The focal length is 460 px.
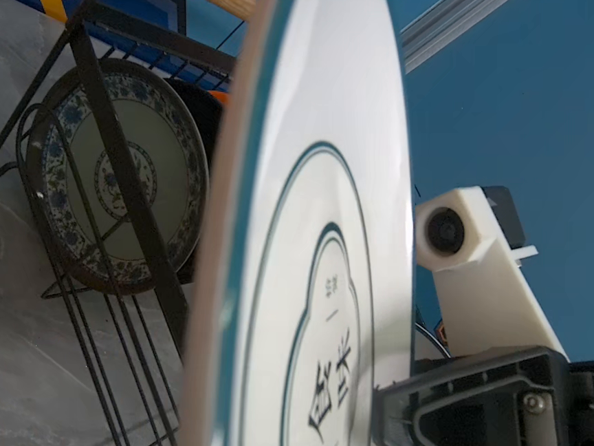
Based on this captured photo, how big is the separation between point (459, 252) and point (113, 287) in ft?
0.773

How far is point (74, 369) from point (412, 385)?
0.264 metres

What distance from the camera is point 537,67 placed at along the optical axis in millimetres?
704

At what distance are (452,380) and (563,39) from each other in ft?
2.243

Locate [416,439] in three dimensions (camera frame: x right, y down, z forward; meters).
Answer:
(0.036, 0.062, 0.141)

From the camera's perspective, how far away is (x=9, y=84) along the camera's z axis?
1.260 feet

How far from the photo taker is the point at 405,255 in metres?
0.189

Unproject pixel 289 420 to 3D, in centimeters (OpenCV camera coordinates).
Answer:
(-0.2, 3.6, 8.7)

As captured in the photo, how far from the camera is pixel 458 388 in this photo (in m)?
0.159

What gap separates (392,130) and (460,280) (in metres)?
0.089

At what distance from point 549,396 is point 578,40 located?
65.7 cm

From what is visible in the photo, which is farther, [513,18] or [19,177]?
[513,18]

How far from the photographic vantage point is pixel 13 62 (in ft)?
1.307

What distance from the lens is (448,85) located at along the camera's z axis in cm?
76.7

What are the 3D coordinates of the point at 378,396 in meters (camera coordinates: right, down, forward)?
(0.024, 0.050, 0.142)

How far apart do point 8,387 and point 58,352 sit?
0.041m

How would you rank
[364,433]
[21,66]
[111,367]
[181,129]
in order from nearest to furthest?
[364,433]
[181,129]
[111,367]
[21,66]

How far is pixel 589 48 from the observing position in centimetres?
67.3

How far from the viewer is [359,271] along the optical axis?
0.139m

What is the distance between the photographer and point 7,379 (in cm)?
27.6

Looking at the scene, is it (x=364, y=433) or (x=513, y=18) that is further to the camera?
(x=513, y=18)

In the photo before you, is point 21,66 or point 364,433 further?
point 21,66

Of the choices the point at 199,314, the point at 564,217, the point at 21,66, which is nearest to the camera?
the point at 199,314
